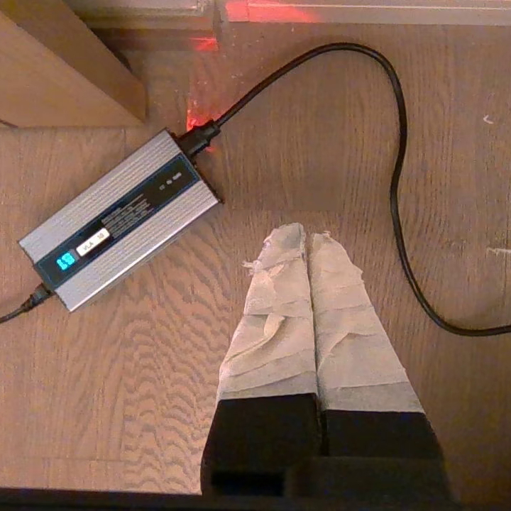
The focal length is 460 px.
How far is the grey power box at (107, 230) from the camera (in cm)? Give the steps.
Real span ≈ 21.2 cm
Edges: (43, 281), (193, 165)
Span in the image = sqrt((193 - 43)^2 + (281 - 165)^2) = 190 px
Depth = focal length * real span / span in the image = 460 * 21.2 / 190 = 51.3 cm
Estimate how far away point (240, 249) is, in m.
0.560
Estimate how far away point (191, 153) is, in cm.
51.8
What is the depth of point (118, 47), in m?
0.540
